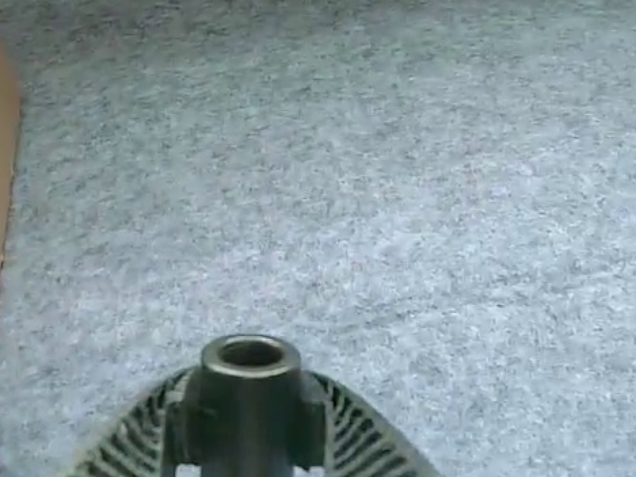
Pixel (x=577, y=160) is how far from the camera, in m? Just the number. 0.273
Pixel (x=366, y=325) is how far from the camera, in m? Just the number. 0.228
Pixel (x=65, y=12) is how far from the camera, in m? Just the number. 0.371
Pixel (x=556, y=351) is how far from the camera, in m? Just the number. 0.218
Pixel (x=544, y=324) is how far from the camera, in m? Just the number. 0.225
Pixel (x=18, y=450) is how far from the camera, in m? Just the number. 0.204
